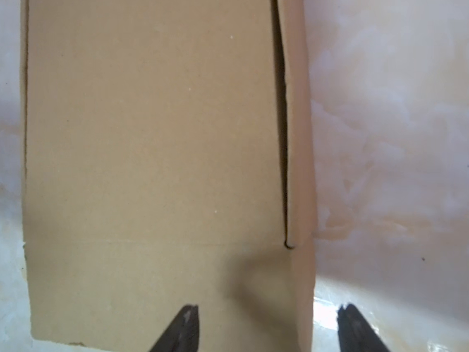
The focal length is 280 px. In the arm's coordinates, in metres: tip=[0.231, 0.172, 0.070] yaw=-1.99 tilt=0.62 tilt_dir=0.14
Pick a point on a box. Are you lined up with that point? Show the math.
Box: at (155, 128)
Where the gripper would land, going straight down: (274, 306)
Error right in the picture: about -0.054 m
Error up in the picture: about 0.067 m
Picture right, in the arm's axes = (cos(yaw), sin(yaw)) = (cos(-1.99), sin(-1.99)) = (-0.407, -0.913)
Picture up, in the arm's axes = (-sin(yaw), cos(yaw)) = (0.913, -0.407)
Move = error right * picture right + error up * picture up = -0.054 * (-0.407, -0.913) + 0.067 * (0.913, -0.407) = (0.083, 0.022) m
New position = tip + move = (0.231, 0.172) + (0.083, 0.022) = (0.314, 0.194) m
Distance to move = sqrt(0.083^2 + 0.022^2) = 0.086 m
Lined up (within 0.02 m)? 0.086 >= 0.02, so no
